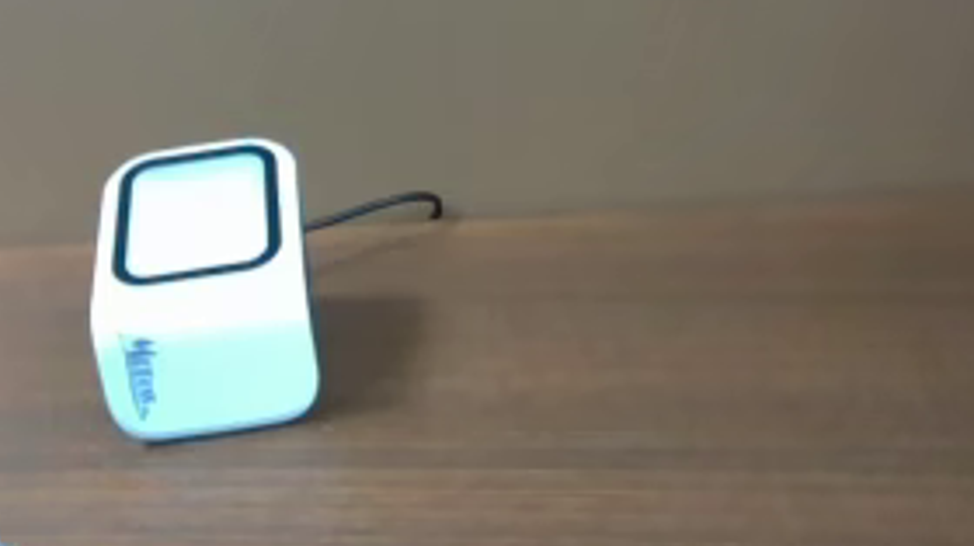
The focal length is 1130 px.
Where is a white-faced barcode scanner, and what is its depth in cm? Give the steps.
Position in the image: (203, 335)
Endpoints: (92, 302), (306, 278)
Size in the image = √((306 − 92)² + (302 − 278)²) = 215 px
True size ≈ 8.8 cm
Depth = focal length × true size / size in the image = 1130 × 8.8 / 215 = 46.3 cm
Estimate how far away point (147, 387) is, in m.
0.461
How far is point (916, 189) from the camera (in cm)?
58.6
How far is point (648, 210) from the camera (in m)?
0.613
